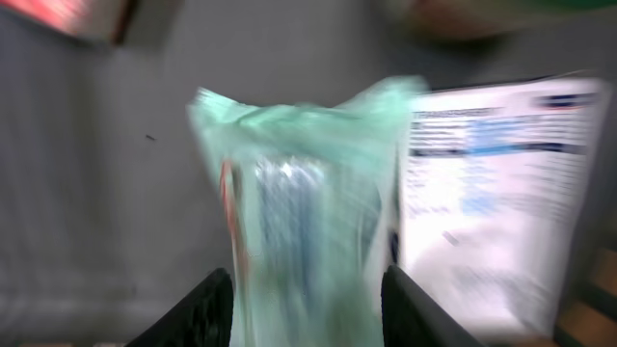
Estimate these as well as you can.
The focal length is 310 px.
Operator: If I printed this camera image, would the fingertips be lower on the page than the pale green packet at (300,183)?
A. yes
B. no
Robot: A. yes
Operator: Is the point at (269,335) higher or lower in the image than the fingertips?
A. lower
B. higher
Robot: A. lower
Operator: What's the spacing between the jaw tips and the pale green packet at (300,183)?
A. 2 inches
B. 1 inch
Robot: A. 2 inches
